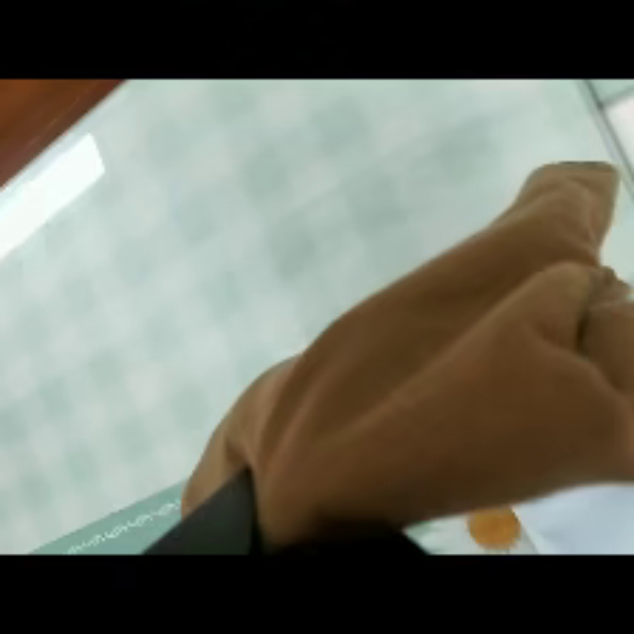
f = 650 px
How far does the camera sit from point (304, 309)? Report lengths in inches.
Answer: 22.6 in
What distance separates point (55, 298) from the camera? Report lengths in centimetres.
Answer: 70.1 cm
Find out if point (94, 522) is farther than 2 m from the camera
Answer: no
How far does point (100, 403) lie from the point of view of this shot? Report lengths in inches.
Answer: 26.8 in
